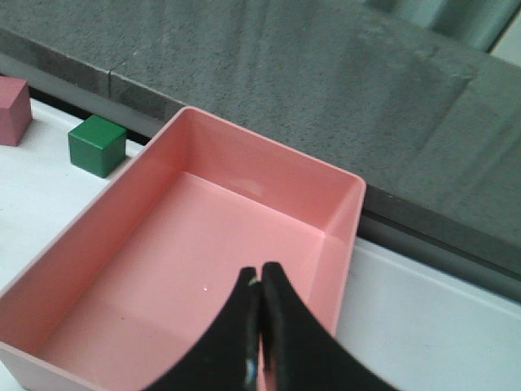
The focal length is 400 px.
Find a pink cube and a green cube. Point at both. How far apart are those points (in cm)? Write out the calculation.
Pink cube: at (15, 103), depth ≈ 48.0 cm
Green cube: at (96, 142), depth ≈ 47.5 cm
Gap in the image plane ≈ 10.9 cm
Depth gap = 48.0 − 47.5 = 0.5 cm
Straight-line distance = √(gap in the image plane² + depth gap²) = √(10.9² + 0.5²) = 10.9 cm
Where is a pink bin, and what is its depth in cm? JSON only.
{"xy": [214, 199], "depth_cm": 51.6}
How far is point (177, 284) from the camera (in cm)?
41.9
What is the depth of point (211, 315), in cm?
40.5
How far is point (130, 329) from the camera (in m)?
0.375
